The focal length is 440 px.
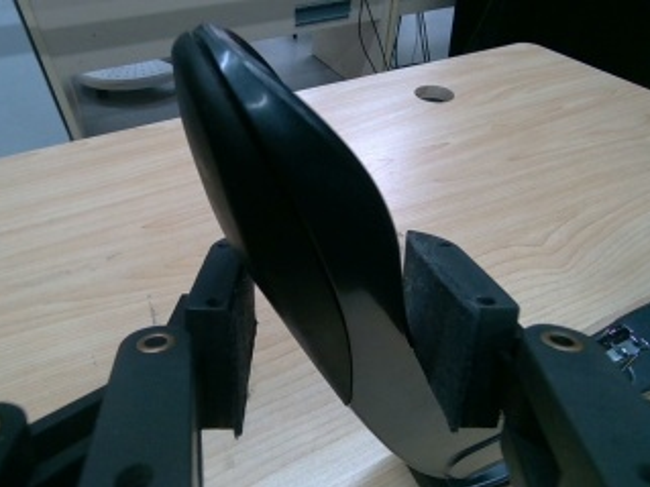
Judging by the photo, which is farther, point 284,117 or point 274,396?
point 274,396

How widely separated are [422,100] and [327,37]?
5.302ft

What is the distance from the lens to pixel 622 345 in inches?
10.08

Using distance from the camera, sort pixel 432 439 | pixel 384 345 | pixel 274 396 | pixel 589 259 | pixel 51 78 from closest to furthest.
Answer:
1. pixel 384 345
2. pixel 432 439
3. pixel 274 396
4. pixel 589 259
5. pixel 51 78

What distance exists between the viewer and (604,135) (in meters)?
0.511

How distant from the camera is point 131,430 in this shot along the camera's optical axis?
49mm

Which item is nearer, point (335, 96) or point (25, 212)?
point (25, 212)

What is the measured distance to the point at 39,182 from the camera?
1.352 feet

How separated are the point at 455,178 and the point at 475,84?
226mm

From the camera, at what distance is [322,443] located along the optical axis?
25.0 centimetres

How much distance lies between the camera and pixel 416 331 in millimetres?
97

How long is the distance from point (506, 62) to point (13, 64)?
1.207 meters

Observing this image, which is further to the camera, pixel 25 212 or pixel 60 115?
pixel 60 115

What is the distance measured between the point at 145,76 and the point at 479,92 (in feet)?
5.061

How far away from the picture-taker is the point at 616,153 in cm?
48.4

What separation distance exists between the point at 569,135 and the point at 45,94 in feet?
4.287

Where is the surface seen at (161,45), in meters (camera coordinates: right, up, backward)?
(-0.533, 0.646, -1.397)

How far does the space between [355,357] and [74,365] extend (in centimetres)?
26.0

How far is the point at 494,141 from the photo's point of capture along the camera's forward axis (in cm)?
49.5

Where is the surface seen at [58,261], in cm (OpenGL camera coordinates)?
(-21.6, -1.5, -33.7)

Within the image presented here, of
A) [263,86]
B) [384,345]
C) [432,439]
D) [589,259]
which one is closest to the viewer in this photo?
[263,86]

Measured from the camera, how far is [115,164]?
1.437 feet

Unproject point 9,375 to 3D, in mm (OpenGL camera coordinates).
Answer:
(-203, -85, -265)
